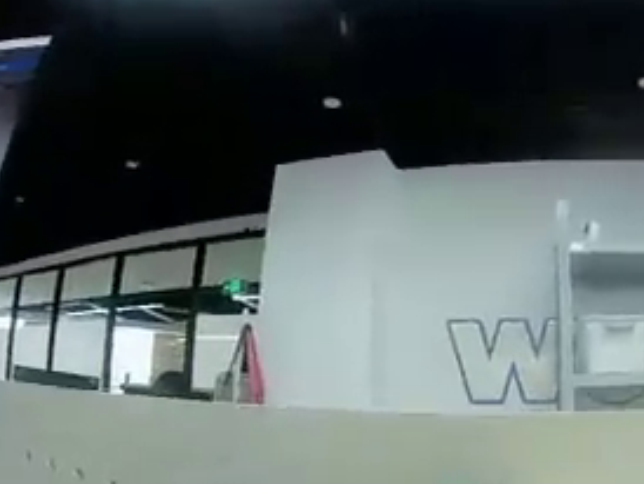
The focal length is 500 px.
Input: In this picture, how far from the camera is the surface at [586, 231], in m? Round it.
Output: 1.94 metres.
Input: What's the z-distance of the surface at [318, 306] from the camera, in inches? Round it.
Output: 111 inches.
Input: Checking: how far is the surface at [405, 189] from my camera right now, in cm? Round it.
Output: 298 centimetres.
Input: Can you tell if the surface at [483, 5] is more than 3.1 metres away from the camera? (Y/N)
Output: N.
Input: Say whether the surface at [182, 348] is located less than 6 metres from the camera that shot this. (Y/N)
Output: Y.
